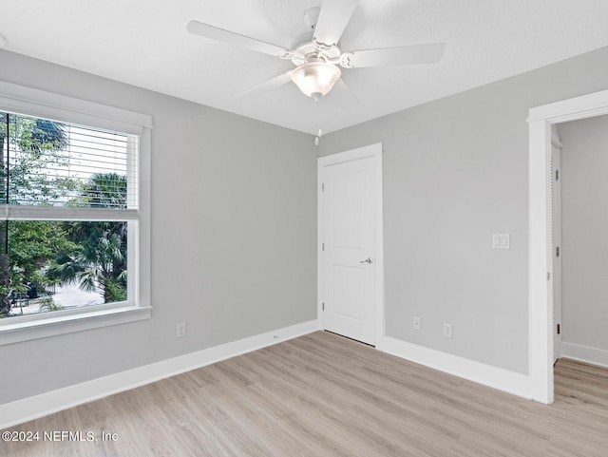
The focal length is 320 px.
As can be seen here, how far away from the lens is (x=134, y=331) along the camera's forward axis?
8.77 ft

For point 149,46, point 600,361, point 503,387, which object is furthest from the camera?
point 600,361

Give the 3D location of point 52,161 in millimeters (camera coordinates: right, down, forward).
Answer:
(-1862, -493, 2361)

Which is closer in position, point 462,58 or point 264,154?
point 462,58

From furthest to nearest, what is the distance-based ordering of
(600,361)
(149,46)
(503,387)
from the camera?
(600,361) → (503,387) → (149,46)

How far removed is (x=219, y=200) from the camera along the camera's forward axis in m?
3.23

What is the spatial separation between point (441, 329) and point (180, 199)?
2714mm

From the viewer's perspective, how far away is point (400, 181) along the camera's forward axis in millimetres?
3314

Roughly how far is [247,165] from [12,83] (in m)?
1.90

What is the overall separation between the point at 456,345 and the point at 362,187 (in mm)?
1865

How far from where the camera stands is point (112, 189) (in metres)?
2.63

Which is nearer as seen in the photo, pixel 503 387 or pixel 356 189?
pixel 503 387

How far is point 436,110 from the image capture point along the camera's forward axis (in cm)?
300

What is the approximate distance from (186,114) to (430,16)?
85.7 inches

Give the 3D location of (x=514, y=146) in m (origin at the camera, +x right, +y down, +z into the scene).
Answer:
(1.68, -0.65, 2.54)

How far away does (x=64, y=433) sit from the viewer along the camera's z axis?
6.70 feet

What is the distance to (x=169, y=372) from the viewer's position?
2.84 metres

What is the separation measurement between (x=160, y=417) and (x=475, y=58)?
11.0ft

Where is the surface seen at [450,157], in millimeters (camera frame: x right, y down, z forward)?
(1345, -653, 2920)

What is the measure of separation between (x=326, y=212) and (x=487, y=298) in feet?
6.72

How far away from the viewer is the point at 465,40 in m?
2.03

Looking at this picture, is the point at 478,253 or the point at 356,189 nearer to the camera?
the point at 478,253

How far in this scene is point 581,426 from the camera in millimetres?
2090
